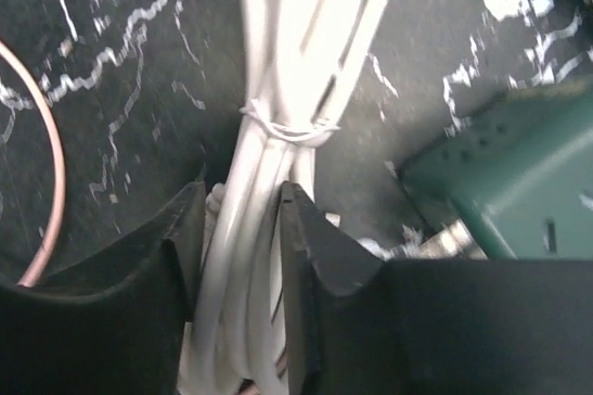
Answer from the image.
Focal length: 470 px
the green adapter at 580,182 lateral side - right
